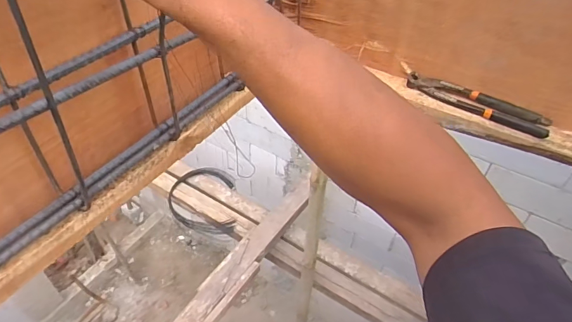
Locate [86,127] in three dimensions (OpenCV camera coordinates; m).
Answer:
(-0.237, -0.040, 0.455)

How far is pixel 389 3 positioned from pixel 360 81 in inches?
16.09

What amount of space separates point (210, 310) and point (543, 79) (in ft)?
4.966

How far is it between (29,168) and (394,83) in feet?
1.802

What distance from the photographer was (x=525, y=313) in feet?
0.681

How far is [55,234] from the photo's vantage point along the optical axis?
0.405 metres

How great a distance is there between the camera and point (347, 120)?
0.855ft

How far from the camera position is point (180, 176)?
225.3cm

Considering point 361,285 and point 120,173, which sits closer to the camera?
point 120,173

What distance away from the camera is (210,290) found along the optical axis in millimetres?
1705

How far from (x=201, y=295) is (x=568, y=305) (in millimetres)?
1645

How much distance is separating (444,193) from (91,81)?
32.8 cm

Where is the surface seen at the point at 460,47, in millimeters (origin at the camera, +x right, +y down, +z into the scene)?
(273, -178, 599)

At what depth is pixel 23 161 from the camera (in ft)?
1.324

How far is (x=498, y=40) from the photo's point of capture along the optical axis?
0.568 meters

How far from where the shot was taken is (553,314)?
8.14 inches

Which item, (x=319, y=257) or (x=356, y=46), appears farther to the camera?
(x=319, y=257)

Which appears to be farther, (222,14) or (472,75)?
(472,75)

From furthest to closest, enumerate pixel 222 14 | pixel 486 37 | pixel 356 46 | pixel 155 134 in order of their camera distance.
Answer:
pixel 356 46
pixel 486 37
pixel 155 134
pixel 222 14

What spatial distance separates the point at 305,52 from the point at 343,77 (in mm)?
31

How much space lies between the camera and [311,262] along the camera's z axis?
1.701 metres

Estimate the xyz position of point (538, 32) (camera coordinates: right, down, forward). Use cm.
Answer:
(35.3, -18.1, 53.7)

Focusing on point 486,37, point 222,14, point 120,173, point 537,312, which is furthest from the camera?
point 486,37
